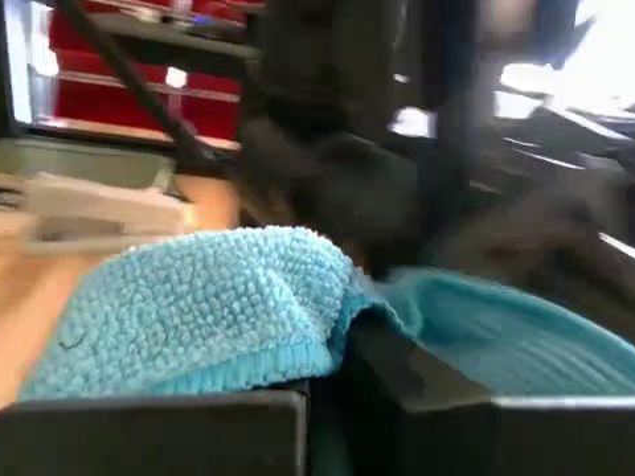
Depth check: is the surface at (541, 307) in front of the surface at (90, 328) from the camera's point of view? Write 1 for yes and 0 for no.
0
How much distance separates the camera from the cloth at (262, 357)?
0.066 meters.
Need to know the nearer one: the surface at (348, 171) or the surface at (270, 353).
The surface at (270, 353).
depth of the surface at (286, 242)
0.081 meters.
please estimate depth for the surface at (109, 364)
0.061 meters.
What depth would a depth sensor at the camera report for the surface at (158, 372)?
0.061 meters.
